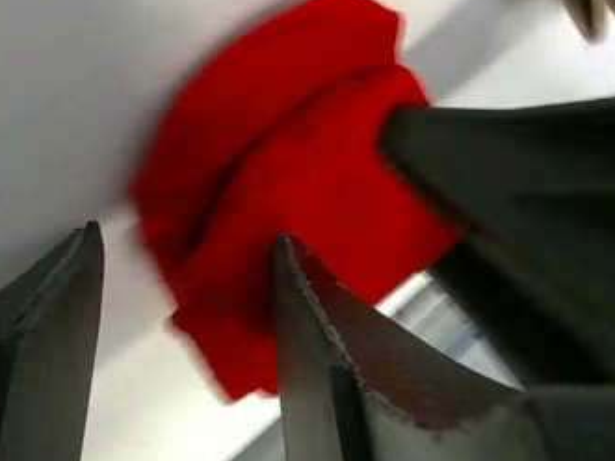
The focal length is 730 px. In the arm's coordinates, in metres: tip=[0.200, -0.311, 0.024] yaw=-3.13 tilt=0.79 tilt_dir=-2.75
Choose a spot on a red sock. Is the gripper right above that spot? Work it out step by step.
Red sock: at (264, 149)
Where the gripper would land: (151, 219)
Offset right in the image ~ 0.025 m
Offset up in the image ~ 0.012 m
Image right, in the arm's axes = (cos(yaw), sin(yaw)) = (cos(-3.13), sin(-3.13)) = (-1.000, -0.012)
Image up, in the arm's axes = (-sin(yaw), cos(yaw)) = (0.012, -1.000)
Move = offset right * image right + offset up * image up = 0.025 * (-1.000, -0.012) + 0.012 * (0.012, -1.000) = (-0.025, -0.012) m
Goal = tip + move = (0.200, -0.311) + (-0.025, -0.012) = (0.175, -0.323) m
Distance to move = sqrt((-0.025)**2 + (-0.012)**2) = 0.028 m
Lined up (within 0.02 m)? 0.028 >= 0.02, so no
